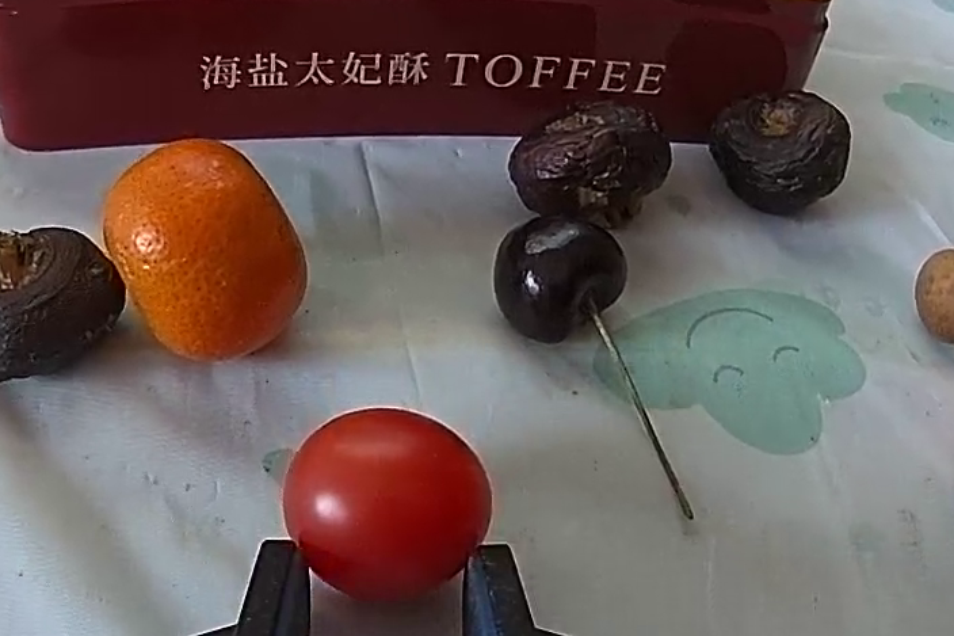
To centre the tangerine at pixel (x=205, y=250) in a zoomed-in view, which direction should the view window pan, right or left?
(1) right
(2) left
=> 2
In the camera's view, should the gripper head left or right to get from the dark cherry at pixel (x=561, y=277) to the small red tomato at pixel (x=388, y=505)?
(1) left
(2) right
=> 1
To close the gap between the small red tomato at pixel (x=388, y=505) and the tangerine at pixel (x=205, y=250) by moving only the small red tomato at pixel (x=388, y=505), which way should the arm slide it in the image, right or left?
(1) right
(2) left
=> 2
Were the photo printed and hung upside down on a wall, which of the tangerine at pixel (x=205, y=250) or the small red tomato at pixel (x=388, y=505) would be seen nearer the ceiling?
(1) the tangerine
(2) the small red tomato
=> 2
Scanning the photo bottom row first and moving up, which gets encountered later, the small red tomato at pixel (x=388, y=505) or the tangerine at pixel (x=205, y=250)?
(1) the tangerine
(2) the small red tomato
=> 1
